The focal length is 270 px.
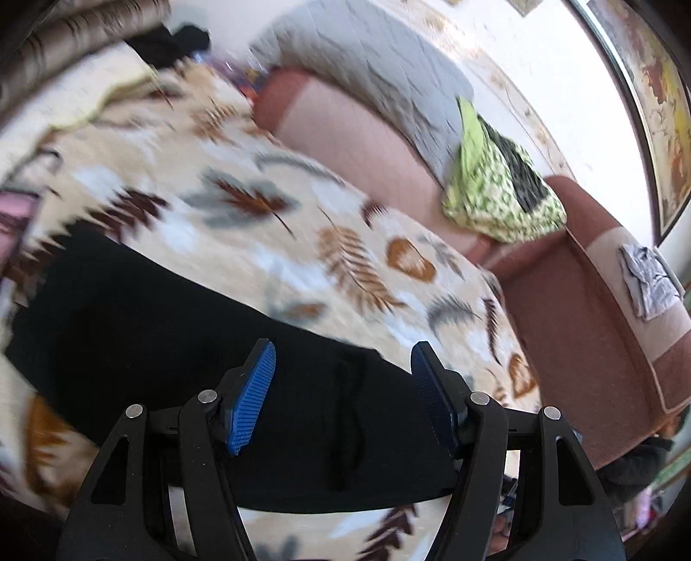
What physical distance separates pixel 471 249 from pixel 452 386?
785mm

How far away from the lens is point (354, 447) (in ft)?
0.619

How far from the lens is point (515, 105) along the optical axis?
669 mm

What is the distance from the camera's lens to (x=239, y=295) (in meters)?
0.229

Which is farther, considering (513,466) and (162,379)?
(513,466)

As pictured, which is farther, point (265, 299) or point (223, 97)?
point (223, 97)

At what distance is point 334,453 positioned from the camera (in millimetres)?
177

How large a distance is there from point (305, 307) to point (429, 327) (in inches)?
8.57

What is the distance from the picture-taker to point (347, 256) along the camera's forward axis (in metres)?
0.381

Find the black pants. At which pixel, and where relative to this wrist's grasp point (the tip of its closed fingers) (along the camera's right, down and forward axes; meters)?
[181, 345], offset (-0.113, 0.010, 0.029)

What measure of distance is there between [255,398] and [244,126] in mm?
556

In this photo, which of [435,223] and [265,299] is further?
[435,223]

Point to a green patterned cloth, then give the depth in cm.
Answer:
(497, 194), 57.7 cm

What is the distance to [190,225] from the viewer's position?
0.239 m

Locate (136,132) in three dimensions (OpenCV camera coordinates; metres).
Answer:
(-0.247, -0.180, 0.209)

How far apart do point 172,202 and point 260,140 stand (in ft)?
0.967

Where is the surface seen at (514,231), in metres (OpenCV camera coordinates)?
(0.543, -0.159, 0.704)

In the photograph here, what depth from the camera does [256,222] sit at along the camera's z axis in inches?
11.85

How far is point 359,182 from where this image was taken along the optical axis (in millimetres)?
630
